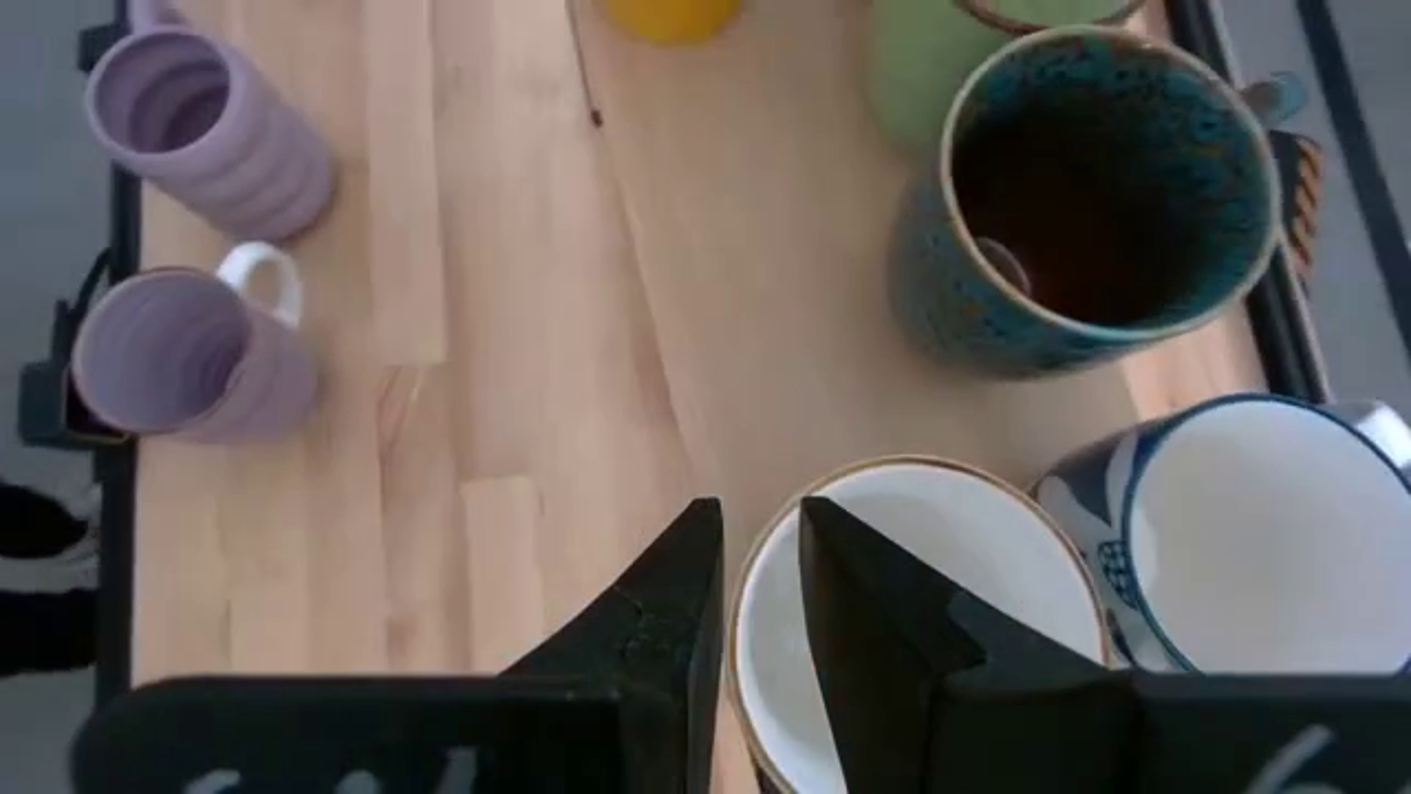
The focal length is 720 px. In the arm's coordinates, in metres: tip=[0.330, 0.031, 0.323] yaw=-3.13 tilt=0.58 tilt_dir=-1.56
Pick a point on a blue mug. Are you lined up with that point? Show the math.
Blue mug: at (1090, 217)
Spot straight below the gripper: (740, 541)
Error right in the image: about 0.136 m
Error up in the image: about 0.122 m
Image right, in the arm's axes = (cos(yaw), sin(yaw)) = (cos(-3.13), sin(-3.13)) = (-1.000, -0.012)
Image up, in the arm's axes = (-sin(yaw), cos(yaw)) = (0.012, -1.000)
Move = error right * image right + error up * image up = 0.136 * (-1.000, -0.012) + 0.122 * (0.012, -1.000) = (-0.135, -0.124) m
Target = tip + move = (0.330, 0.031) + (-0.135, -0.124) = (0.195, -0.093) m
Distance to move = sqrt((-0.135)^2 + (-0.124)^2) = 0.183 m
Lined up (within 0.02 m)? 0.183 >= 0.02, so no
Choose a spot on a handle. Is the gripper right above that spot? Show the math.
Handle: at (252, 254)
Spot straight below the gripper: (740, 541)
Error right in the image: about -0.251 m
Error up in the image: about 0.155 m
Image right, in the arm's axes = (cos(yaw), sin(yaw)) = (cos(-3.13), sin(-3.13)) = (-1.000, -0.012)
Image up, in the arm's axes = (-sin(yaw), cos(yaw)) = (0.012, -1.000)
Move = error right * image right + error up * image up = -0.251 * (-1.000, -0.012) + 0.155 * (0.012, -1.000) = (0.253, -0.152) m
Target = tip + move = (0.330, 0.031) + (0.253, -0.152) = (0.583, -0.121) m
Distance to move = sqrt(0.253^2 + (-0.152)^2) = 0.295 m
Lined up (within 0.02 m)? 0.295 >= 0.02, so no
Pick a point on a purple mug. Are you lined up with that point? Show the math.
Purple mug: at (192, 362)
Spot straight below the gripper: (740, 541)
Error right in the image: about -0.306 m
Error up in the image: about 0.107 m
Image right, in the arm's axes = (cos(yaw), sin(yaw)) = (cos(-3.13), sin(-3.13)) = (-1.000, -0.012)
Image up, in the arm's axes = (-sin(yaw), cos(yaw)) = (0.012, -1.000)
Move = error right * image right + error up * image up = -0.306 * (-1.000, -0.012) + 0.107 * (0.012, -1.000) = (0.307, -0.103) m
Target = tip + move = (0.330, 0.031) + (0.307, -0.103) = (0.637, -0.072) m
Distance to move = sqrt(0.307^2 + (-0.103)^2) = 0.324 m
Lined up (within 0.02 m)? 0.324 >= 0.02, so no
